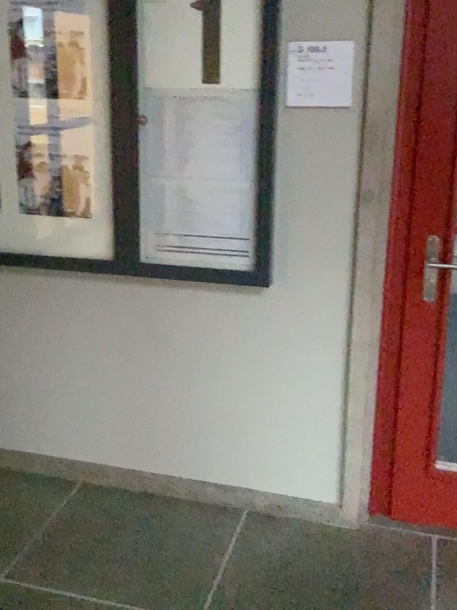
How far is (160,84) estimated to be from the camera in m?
2.71

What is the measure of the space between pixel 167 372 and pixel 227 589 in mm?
811

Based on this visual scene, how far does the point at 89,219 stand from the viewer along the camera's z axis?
115 inches

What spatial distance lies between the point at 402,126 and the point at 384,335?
72 cm

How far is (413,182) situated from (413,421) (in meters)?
0.85

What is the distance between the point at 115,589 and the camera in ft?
8.41

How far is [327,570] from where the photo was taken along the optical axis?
271 cm

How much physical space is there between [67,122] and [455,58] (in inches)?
53.1

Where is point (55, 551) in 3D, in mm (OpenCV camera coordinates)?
(-590, 839, 2740)

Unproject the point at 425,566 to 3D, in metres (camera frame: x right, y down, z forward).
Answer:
(0.66, 0.87, 2.74)

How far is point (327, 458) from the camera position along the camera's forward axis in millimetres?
2965

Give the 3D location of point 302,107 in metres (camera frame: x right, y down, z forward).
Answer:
(0.24, -0.66, 2.61)

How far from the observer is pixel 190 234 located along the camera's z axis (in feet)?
9.32

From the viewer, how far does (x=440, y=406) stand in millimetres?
2871

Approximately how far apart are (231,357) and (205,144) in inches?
30.8

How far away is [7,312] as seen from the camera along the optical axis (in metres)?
3.13

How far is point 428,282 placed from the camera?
8.97 ft

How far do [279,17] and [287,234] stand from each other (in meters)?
0.72
